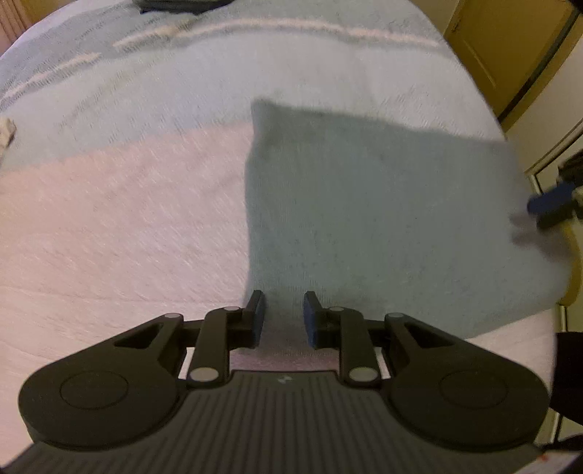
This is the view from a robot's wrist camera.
Measured from the camera, the closer of the spot at pixel 493,296 and the spot at pixel 101,385 is the spot at pixel 101,385.
By my estimate, the spot at pixel 153,226 is 0.220 meters from the camera.
The range from the camera to the spot at pixel 112,328 is 0.189 meters.
